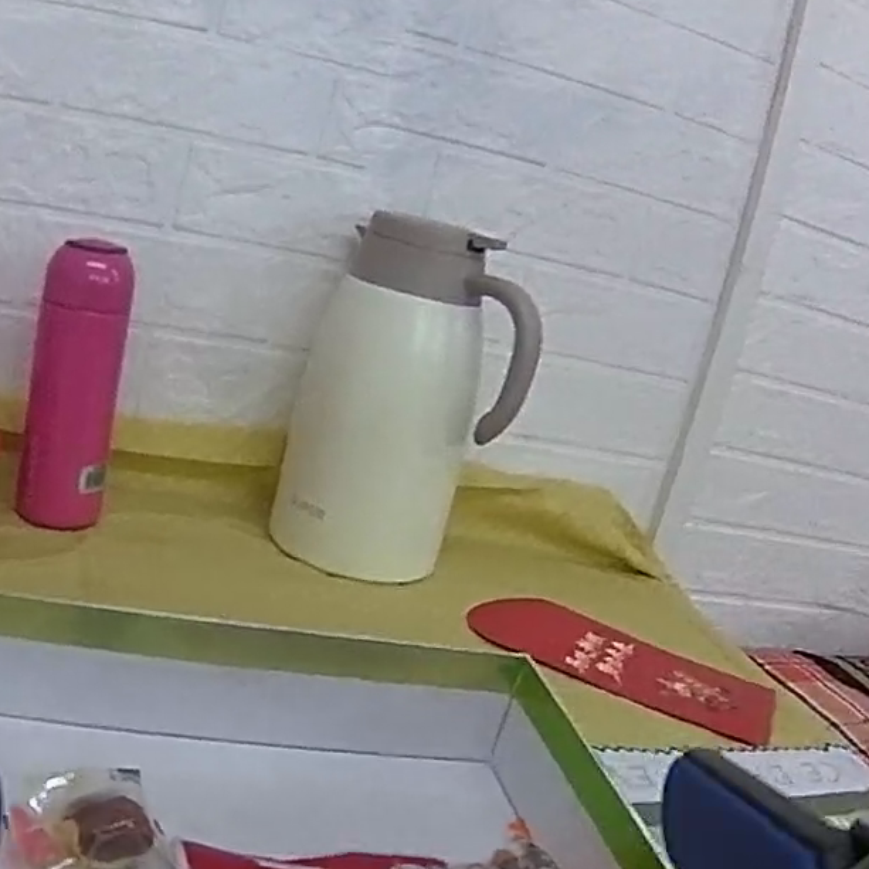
1. Is the pink bottle's width bigger than 1 inch? Return a boolean.
True
2. What depth does the camera see the green box @ (262, 739) at?
It's about 20.5 inches away.
3. What does the pink bottle measure lengthwise?
Roughly 7.9 inches at its longest.
4. what depth is the pink bottle at
It's roughly 26.5 inches from the lens.
